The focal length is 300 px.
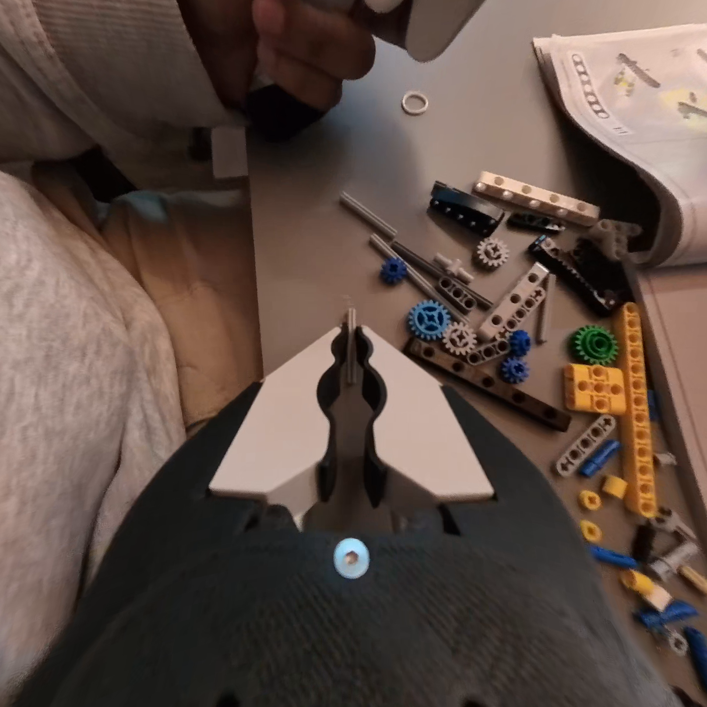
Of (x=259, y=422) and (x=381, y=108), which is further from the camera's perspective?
(x=381, y=108)

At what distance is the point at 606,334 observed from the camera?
0.151m

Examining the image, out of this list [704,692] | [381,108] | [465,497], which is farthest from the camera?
[381,108]

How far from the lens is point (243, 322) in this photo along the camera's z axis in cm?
19.1

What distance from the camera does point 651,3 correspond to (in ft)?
0.692

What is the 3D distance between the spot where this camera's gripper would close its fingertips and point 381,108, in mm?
148

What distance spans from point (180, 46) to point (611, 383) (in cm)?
25.9

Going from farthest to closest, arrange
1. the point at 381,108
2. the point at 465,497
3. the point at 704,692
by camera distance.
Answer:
the point at 381,108, the point at 704,692, the point at 465,497

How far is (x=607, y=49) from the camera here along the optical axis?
0.197m

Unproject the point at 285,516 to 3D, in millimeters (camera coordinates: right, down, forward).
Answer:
(-13, 32, 59)

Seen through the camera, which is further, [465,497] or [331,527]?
[331,527]

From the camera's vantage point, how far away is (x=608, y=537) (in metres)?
0.138

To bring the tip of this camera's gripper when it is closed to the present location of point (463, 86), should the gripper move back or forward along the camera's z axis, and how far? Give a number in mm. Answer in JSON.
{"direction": "forward", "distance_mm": 41}

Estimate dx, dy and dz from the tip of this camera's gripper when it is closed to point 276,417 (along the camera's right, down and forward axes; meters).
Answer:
(-0.021, 0.032, -0.070)

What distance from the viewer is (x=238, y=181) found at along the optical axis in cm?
21.6

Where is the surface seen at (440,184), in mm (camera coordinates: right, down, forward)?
(50, -98, 172)

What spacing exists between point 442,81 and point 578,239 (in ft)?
0.444

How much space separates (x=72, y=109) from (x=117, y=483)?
190mm

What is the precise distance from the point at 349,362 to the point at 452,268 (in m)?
0.074

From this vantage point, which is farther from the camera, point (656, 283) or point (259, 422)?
point (656, 283)

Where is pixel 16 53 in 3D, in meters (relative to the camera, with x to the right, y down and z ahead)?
(-0.151, -0.135, 0.133)

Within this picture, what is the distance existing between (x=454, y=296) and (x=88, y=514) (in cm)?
19.2

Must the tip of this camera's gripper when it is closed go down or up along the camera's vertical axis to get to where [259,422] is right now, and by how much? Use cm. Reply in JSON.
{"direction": "down", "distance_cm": 3.3}

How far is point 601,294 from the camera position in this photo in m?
0.157

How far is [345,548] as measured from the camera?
52 mm

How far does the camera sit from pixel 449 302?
0.157 meters

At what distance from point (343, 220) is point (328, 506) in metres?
0.153
